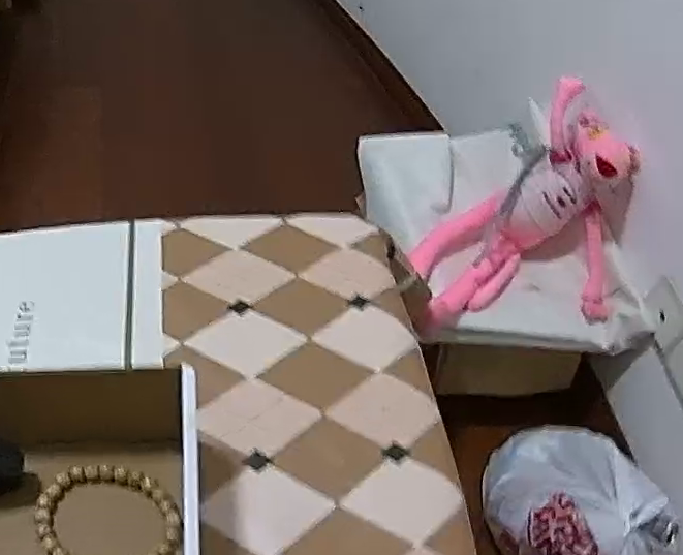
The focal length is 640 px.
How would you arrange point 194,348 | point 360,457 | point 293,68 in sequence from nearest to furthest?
1. point 360,457
2. point 194,348
3. point 293,68

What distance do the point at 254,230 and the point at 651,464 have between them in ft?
2.186

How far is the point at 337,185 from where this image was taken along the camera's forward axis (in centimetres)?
134.5

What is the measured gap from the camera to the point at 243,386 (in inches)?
15.42

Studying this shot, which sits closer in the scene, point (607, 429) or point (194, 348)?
point (194, 348)

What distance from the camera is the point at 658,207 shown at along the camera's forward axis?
79.1 cm

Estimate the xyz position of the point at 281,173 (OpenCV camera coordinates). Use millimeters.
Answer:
(-120, -223, 1348)

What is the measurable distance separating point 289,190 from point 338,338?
91.0 cm

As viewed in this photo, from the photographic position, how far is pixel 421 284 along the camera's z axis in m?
0.650

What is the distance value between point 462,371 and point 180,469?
58.0 centimetres

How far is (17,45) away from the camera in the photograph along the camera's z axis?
1758 mm

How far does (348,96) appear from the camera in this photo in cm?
164.8

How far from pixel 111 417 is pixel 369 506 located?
155mm

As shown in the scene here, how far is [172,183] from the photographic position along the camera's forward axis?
127.8 cm

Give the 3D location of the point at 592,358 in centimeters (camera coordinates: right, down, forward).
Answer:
(40.6, 10.6, 96.5)

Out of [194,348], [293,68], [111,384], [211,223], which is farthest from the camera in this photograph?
[293,68]

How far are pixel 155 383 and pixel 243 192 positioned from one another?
0.999 metres

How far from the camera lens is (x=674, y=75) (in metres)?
0.721

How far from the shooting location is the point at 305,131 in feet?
4.874

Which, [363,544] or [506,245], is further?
[506,245]

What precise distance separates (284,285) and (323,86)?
1319mm

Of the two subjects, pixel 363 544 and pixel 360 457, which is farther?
pixel 360 457

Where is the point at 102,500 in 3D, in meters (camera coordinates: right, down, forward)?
(-0.130, 0.121, 0.317)
